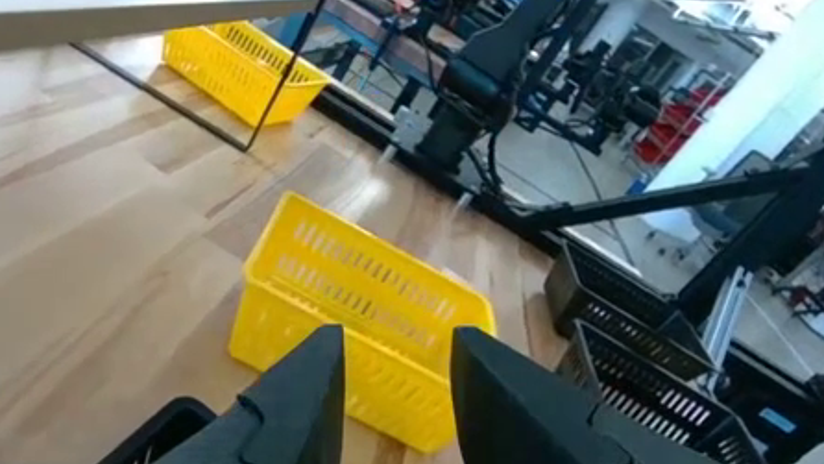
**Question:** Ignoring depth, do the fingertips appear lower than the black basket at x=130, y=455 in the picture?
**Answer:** No.

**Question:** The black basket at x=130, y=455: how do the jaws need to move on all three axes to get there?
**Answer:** 3 in to the left, 3 in down, 2 in forward.

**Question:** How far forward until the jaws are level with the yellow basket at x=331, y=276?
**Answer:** 11 in.

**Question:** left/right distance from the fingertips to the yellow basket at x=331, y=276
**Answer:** 1 in to the left.

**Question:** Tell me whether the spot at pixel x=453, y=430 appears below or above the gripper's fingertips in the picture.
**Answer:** Below.

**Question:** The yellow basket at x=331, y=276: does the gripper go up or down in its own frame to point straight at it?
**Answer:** Down.

